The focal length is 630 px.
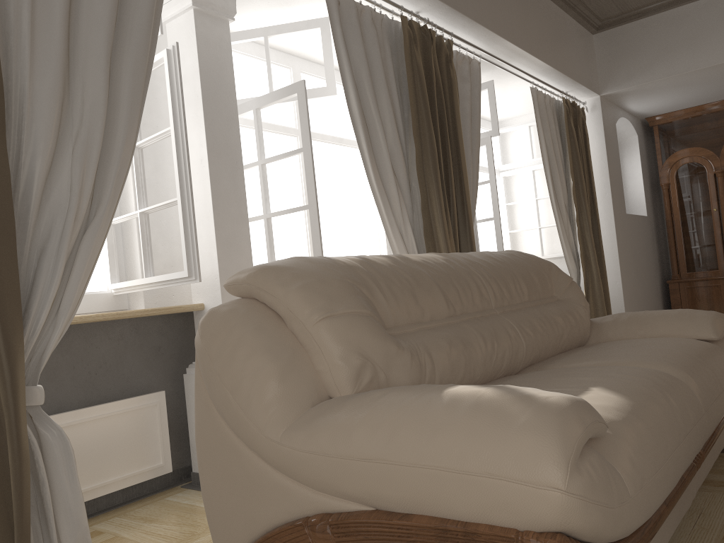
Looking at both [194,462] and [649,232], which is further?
[649,232]

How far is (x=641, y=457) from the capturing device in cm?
130

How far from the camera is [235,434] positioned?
1.52 metres

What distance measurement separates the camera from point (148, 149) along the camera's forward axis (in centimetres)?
290

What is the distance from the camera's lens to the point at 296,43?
3.77 metres

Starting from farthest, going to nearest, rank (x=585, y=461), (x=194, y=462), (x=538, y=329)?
(x=194, y=462)
(x=538, y=329)
(x=585, y=461)

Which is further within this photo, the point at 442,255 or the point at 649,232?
the point at 649,232

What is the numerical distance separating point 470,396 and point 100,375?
1919mm

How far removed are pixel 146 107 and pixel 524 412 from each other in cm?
244

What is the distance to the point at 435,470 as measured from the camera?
1.14 meters

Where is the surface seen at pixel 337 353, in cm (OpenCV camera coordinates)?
(-6, 19, 149)

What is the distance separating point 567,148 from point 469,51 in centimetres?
174

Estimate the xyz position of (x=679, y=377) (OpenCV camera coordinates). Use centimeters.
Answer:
(94, 32, 186)

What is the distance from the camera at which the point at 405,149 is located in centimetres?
330

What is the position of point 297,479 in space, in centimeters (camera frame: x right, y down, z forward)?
(-14, 46, 137)

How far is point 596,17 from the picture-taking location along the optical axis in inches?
210

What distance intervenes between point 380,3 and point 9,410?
8.88ft

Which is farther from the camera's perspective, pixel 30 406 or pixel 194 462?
pixel 194 462

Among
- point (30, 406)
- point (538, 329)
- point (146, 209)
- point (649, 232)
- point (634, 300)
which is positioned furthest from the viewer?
point (649, 232)

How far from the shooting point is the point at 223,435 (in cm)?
154

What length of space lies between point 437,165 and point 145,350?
5.57ft

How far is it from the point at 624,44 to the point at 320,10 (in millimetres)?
3344

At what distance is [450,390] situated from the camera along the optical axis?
1267 millimetres
